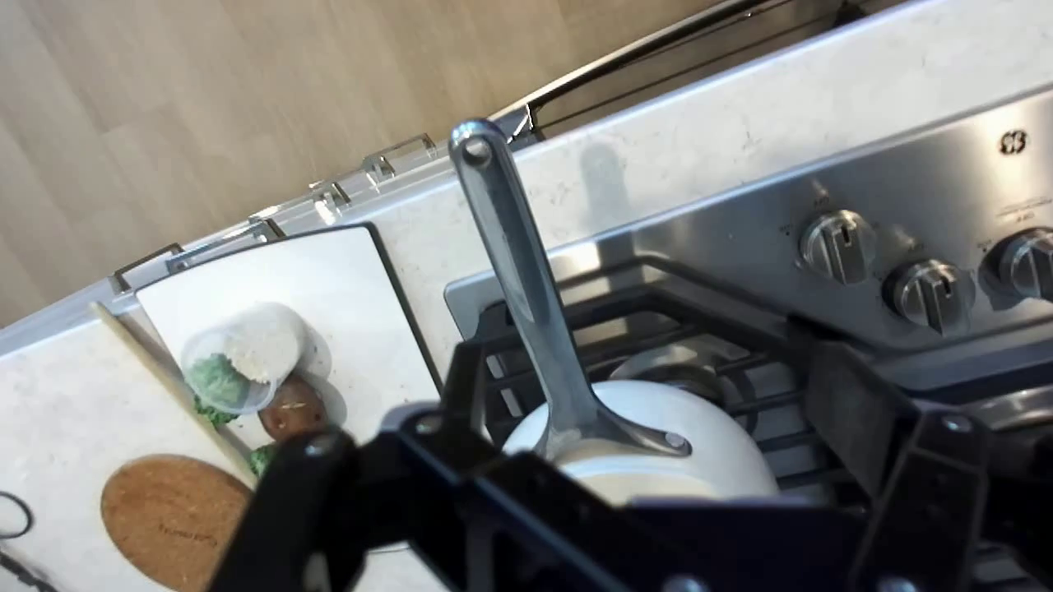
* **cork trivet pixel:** <173, 498>
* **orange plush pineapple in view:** N.
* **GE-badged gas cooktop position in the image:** <729, 233>
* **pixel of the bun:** Bun not visible.
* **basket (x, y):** No basket visible.
